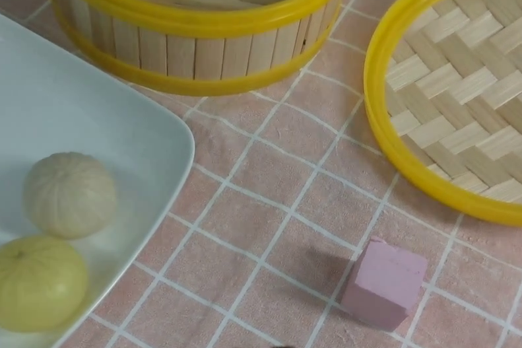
Question: how wide the pink cube is?
Answer: 3.8 centimetres wide.

